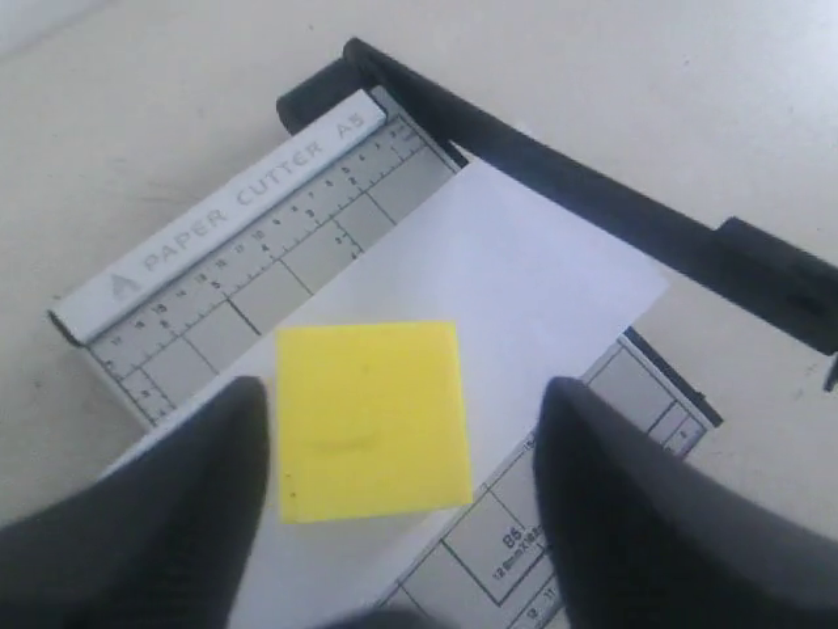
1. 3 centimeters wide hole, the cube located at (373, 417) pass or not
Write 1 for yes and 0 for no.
0
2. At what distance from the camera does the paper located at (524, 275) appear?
28.9 centimeters
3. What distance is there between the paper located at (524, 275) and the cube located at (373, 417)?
11.2 centimeters
